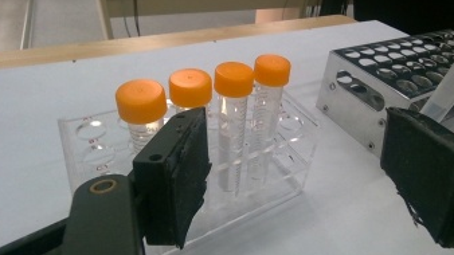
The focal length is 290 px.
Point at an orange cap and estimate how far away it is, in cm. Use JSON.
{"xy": [140, 94], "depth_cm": 12.7}
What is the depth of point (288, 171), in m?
0.25
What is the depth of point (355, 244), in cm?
21.6
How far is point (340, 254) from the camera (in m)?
0.21
